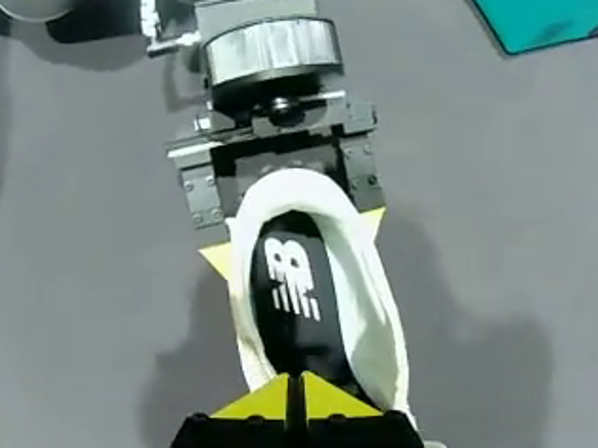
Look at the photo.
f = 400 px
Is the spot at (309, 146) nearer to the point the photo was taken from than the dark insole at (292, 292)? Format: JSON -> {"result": false}
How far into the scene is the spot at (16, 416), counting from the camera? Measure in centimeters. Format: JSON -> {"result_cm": 26.7}
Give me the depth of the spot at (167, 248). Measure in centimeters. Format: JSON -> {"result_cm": 29.4}
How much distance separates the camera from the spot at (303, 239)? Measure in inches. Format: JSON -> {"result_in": 10.1}
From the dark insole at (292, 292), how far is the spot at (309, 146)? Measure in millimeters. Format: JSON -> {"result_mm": 118}
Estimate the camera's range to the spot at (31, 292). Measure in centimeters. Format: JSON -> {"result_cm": 28.3}
